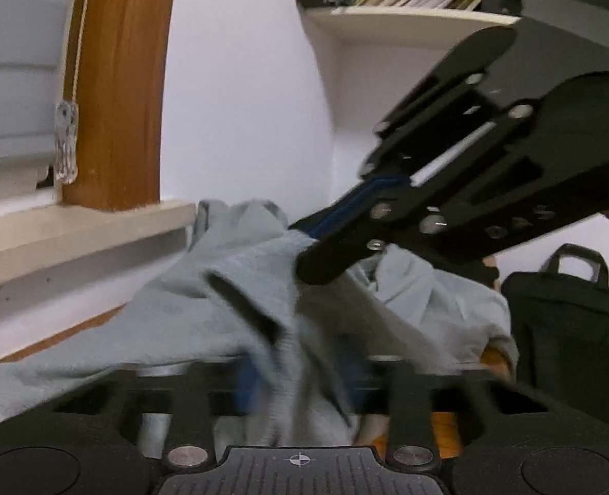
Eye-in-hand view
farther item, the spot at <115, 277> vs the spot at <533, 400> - the spot at <115, 277>
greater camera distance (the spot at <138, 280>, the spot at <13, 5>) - the spot at <138, 280>
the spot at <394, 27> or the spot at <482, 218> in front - the spot at <482, 218>
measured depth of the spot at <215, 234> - 425 millimetres
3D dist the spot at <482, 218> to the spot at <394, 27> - 722 millimetres
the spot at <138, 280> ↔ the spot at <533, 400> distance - 438 millimetres
